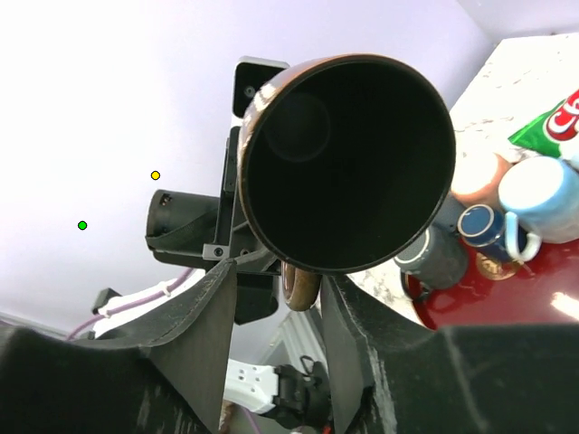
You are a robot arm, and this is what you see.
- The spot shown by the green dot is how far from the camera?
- Looks like 27.5 inches.
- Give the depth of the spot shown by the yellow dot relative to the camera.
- Roughly 27.5 inches from the viewpoint.
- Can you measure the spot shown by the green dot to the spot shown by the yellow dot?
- About 6.9 inches apart.
